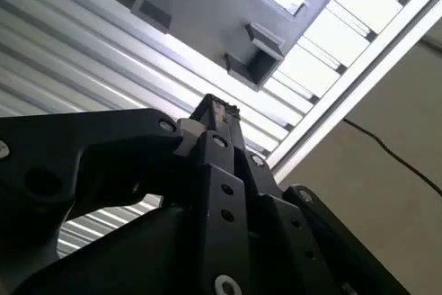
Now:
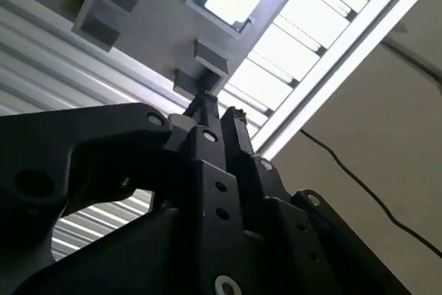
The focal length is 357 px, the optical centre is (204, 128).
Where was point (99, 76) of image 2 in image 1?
[146, 62]
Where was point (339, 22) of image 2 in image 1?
[391, 6]
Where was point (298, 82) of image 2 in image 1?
[346, 68]
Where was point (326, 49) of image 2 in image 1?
[377, 35]
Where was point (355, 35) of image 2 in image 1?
[405, 21]
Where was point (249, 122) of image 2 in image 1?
[294, 110]
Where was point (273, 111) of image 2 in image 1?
[318, 99]
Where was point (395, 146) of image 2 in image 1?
[407, 143]
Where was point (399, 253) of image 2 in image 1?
[408, 251]
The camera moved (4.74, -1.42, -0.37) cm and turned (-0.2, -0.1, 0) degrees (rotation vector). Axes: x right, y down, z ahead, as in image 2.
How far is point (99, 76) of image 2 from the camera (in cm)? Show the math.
Same point in image 1: (146, 62)
Lens distortion: small
With the camera's turn undone = (146, 62) rotated by (0.2, 0.1, 0) degrees = (147, 61)
Shift in x = 147 − 99 = 48 px
Pixels from centre = 147 − 204 = -57 px
Depth = (focal length × move right − pixels from centre × move ahead) / shift = (357 × 4.74 − (-57) × (-0.37)) / 48 = (1692.18 − 21.09) / 48 = 1671.09 / 48 = 34.8 cm
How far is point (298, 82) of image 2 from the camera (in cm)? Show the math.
Same point in image 1: (346, 68)
Lens distortion: small
With the camera's turn undone = (346, 68) rotated by (0.2, 0.1, 0) degrees = (347, 67)
Shift in x = 347 − 298 = 49 px
Pixels from centre = 347 − 204 = 143 px
Depth = (focal length × move right − pixels from centre × move ahead) / shift = (357 × 4.74 − 143 × (-0.37)) / 49 = (1692.18 − (-52.91)) / 49 = 1745.09 / 49 = 35.6 cm
